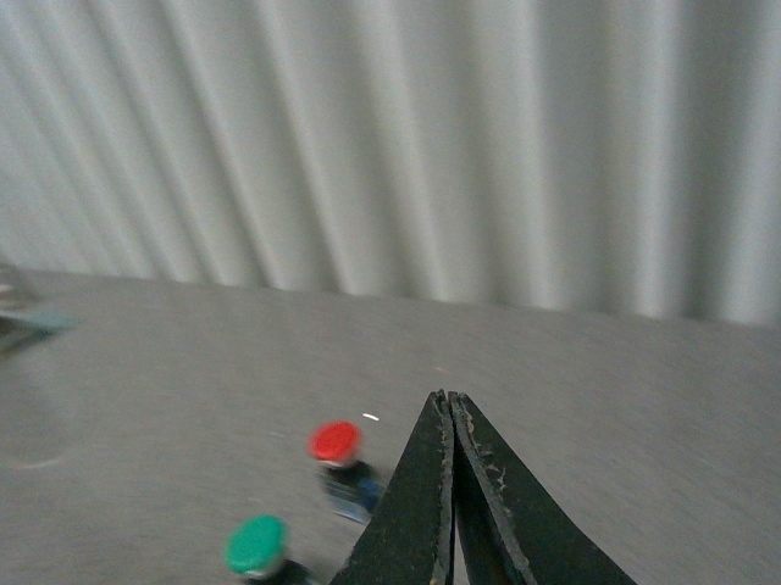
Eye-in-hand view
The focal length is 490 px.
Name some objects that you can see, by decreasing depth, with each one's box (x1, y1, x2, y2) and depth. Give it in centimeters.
1. white curtain: [0, 0, 781, 324], 50.7 cm
2. bottle with red cap: [308, 420, 383, 523], 36.0 cm
3. bottle with green cap: [225, 516, 316, 585], 27.4 cm

